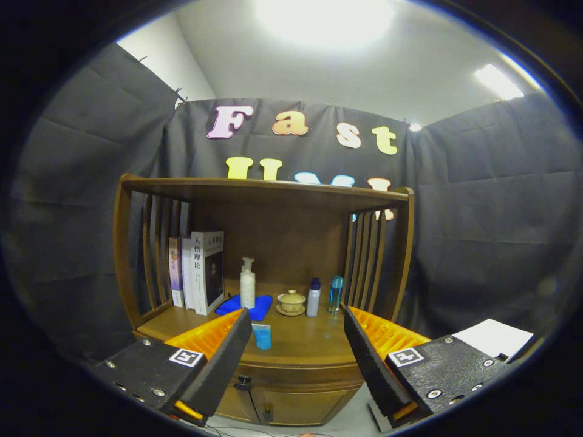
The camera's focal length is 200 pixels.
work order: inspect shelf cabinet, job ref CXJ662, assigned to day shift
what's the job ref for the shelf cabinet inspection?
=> it's CXJ662
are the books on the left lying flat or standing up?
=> they're standing upright.
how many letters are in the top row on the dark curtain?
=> there are four letters in the top row.
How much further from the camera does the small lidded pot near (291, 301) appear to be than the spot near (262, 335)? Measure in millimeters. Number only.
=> 165
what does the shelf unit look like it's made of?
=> it looks like it's made of brown wood.
